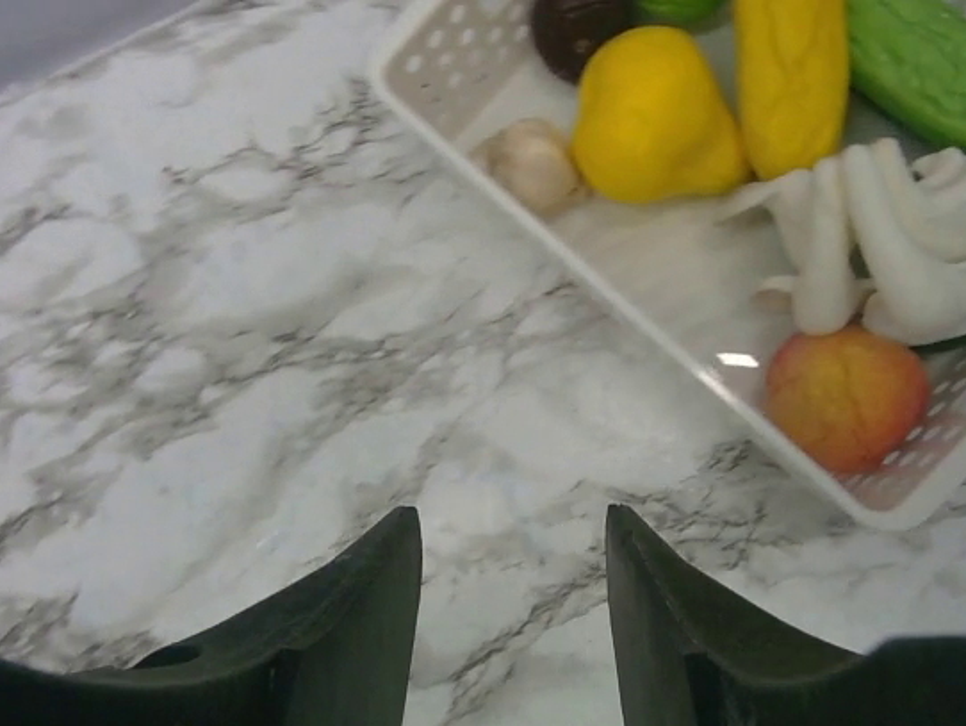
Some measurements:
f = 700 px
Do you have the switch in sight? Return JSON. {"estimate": false}
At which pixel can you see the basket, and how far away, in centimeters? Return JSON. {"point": [441, 56], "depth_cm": 32.0}
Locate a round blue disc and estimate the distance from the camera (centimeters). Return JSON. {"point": null, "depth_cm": null}
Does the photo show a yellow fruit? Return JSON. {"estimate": true}
